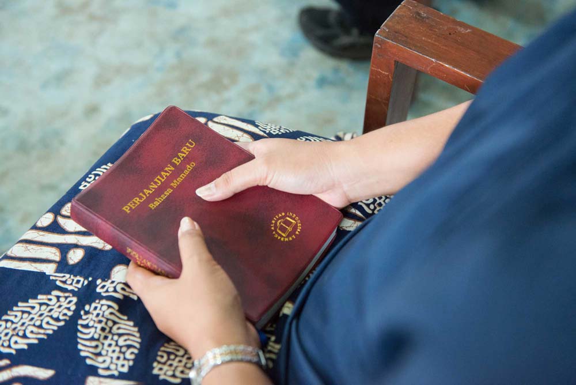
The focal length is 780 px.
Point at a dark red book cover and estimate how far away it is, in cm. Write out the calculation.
Pixel: (228, 226)
Opposite edges: (106, 173), (318, 256)
Apparent size = sqrt((318 - 106)^2 + (256 - 173)^2) = 228 px
Physical size ≈ 17.8 cm
Distance = focal length * physical size / apparent size = 780 * 17.8 / 228 = 60.9 cm
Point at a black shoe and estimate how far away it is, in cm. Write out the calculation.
Pixel: (335, 34)
Opposite edges: (300, 14), (371, 54)
Apparent size = sqrt((371 - 300)^2 + (54 - 14)^2) = 81 px
Physical size ≈ 12.4 cm
Distance = focal length * physical size / apparent size = 780 * 12.4 / 81 = 119.4 cm
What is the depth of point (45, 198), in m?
1.038
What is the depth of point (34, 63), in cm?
117.0
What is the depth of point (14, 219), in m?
1.020
